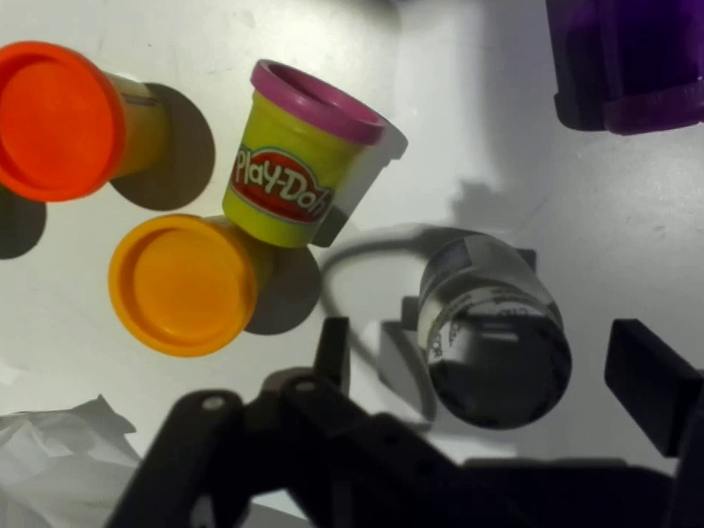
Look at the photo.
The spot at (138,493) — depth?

88 millimeters.

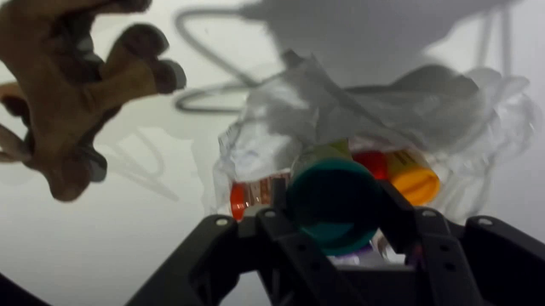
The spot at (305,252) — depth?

94 millimeters.

